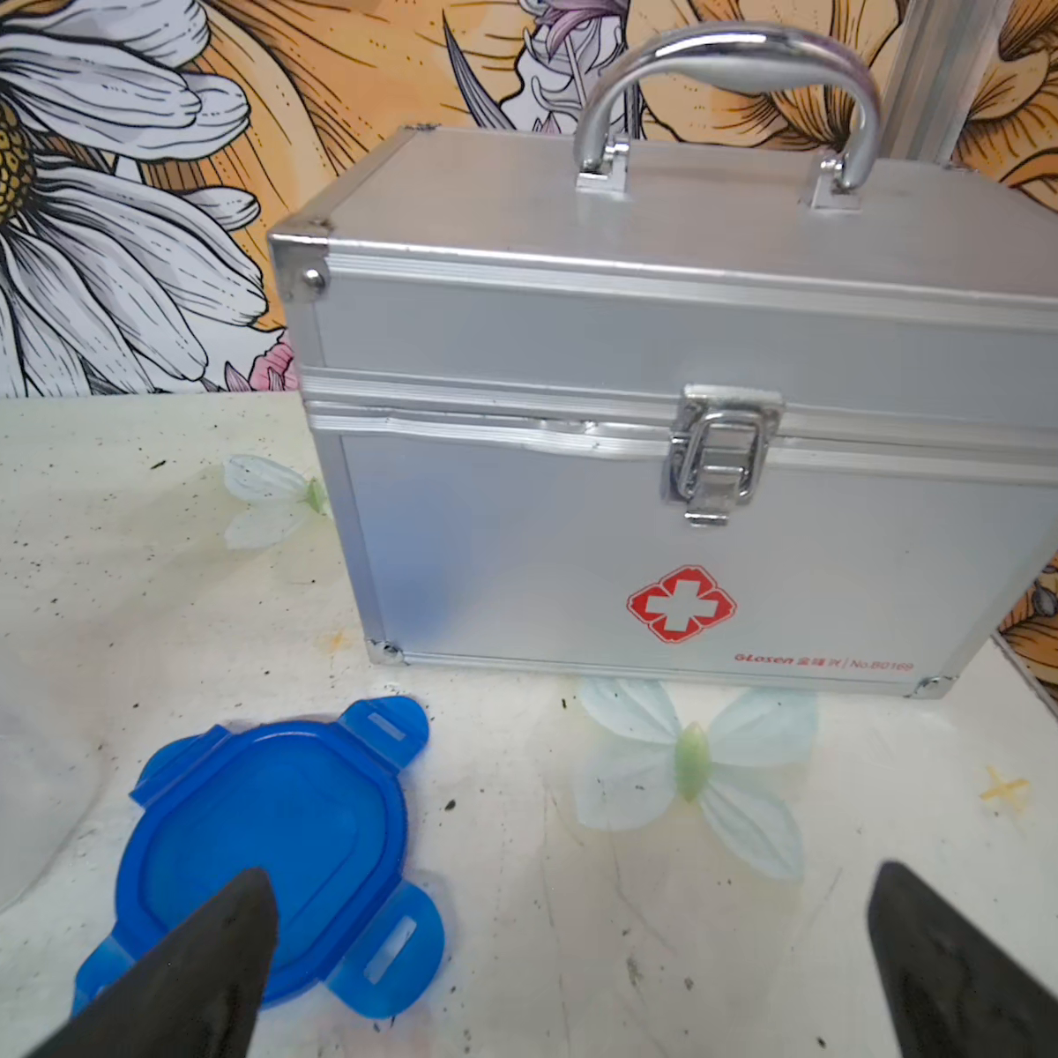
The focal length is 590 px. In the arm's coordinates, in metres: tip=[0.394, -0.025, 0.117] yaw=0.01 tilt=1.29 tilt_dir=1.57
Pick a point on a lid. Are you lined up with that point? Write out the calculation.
Lid: pixel (281, 799)
Where the gripper would land if lowered straight down: (554, 1048)
Offset right in the image ≈ -0.098 m
Offset up in the image ≈ 0.062 m
Image right, in the arm's axes = (cos(yaw), sin(yaw)) = (cos(0.01), sin(0.01)) = (1.000, 0.010)
Image up, in the arm's axes = (-sin(yaw), cos(yaw)) = (-0.010, 1.000)
Move = offset right × image right + offset up × image up = -0.098 × (1.000, 0.010) + 0.062 × (-0.010, 1.000) = (-0.099, 0.061) m
Goal = tip + move = (0.394, -0.025) + (-0.099, 0.061) = (0.295, 0.036) m
Length of the move = √((-0.099)² + 0.061²) = 0.116 m
Lined up (within 0.02 m)? 0.116 ≥ 0.02, so no
